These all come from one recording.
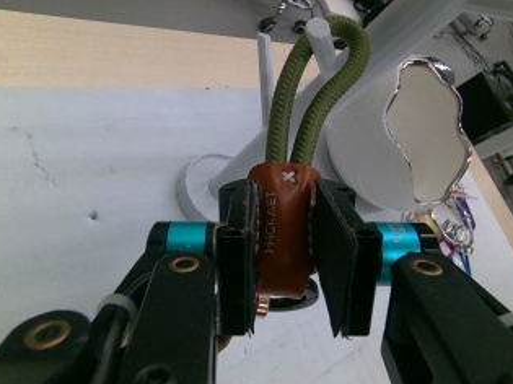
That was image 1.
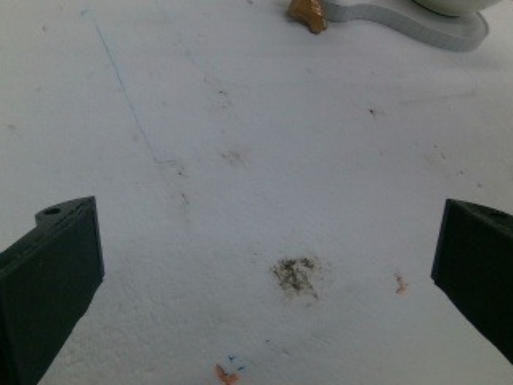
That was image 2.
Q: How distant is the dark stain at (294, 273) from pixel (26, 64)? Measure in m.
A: 0.188 meters.
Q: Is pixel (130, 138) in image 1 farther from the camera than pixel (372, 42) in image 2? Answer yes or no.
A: No.
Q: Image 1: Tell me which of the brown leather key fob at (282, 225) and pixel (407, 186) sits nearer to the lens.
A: The brown leather key fob at (282, 225).
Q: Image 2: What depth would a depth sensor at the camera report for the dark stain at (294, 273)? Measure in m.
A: 0.163 meters.
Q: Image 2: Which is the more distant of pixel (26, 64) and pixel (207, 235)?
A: Pixel (26, 64).
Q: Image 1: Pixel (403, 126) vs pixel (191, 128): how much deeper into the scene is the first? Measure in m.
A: 0.071 meters.
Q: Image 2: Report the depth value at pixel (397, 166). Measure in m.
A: 0.235 meters.
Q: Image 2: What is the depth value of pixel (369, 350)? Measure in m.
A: 0.152 meters.
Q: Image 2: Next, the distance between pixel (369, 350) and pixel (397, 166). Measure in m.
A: 0.126 meters.
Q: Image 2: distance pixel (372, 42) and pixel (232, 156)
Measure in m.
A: 0.227 meters.
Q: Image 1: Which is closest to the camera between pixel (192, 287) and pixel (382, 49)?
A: Pixel (192, 287).
